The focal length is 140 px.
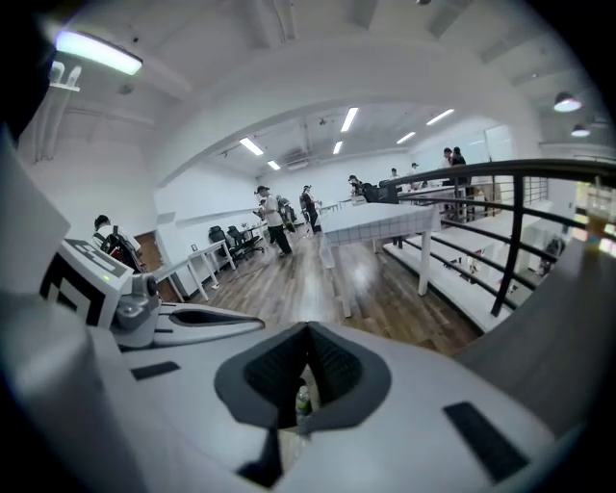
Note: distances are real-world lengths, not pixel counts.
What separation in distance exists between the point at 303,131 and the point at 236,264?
4.500 metres

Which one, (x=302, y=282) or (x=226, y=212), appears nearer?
(x=302, y=282)

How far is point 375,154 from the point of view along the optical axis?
5143 millimetres

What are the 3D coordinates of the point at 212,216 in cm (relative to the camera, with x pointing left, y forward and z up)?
(250.2, 337.8, 91.9)

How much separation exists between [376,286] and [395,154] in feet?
21.332

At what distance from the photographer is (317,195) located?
19.214ft

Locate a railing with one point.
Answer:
(520, 232)

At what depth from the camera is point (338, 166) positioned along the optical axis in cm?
547.7

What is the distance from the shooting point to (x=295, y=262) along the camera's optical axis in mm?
2657

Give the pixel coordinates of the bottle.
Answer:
[303,402]

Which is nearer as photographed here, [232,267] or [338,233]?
[338,233]

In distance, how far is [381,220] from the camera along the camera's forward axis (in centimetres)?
85.4

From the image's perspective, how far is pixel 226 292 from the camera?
219.4 centimetres

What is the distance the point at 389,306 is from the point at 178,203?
3.895 meters

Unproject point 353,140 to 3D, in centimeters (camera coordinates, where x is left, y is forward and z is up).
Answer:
(-191.1, 506.8, 462.3)

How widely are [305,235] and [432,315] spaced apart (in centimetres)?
401.6

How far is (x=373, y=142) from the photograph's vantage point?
4990 mm

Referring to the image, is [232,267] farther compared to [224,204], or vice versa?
[224,204]

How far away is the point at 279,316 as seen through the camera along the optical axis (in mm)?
1383
